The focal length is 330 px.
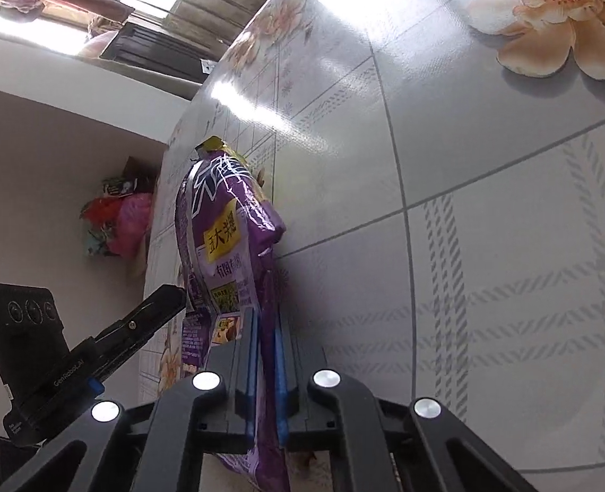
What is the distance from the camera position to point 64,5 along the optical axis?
41.31 inches

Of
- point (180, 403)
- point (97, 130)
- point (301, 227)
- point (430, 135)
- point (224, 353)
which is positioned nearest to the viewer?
point (180, 403)

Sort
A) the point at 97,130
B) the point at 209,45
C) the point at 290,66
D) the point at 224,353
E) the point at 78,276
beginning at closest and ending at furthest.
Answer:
the point at 224,353 < the point at 290,66 < the point at 97,130 < the point at 78,276 < the point at 209,45

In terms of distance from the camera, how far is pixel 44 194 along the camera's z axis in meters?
1.215

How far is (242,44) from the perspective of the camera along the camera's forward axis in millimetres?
366

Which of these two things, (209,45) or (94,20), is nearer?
(94,20)

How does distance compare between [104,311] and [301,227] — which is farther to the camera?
[104,311]

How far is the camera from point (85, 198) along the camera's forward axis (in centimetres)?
135.9

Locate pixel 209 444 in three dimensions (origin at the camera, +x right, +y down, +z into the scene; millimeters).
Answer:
(-21, 48, 66)

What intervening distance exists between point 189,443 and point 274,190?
18.1cm

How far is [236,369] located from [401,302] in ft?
0.229

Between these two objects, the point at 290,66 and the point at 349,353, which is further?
the point at 290,66

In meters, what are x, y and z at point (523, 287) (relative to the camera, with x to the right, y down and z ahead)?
(0.072, 0.014, 0.087)

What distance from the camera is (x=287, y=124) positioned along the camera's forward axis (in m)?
0.225

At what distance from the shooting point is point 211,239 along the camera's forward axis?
0.172 m

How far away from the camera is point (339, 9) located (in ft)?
0.679

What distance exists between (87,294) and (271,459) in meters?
1.538

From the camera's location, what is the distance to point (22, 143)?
0.968 metres

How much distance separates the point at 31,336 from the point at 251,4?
2.473m

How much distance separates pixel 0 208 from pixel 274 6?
1574mm

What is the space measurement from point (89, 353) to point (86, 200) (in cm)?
154.8

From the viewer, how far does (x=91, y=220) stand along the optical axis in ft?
4.153

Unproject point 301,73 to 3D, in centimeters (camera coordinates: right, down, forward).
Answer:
(0.2, -13.3, 22.8)
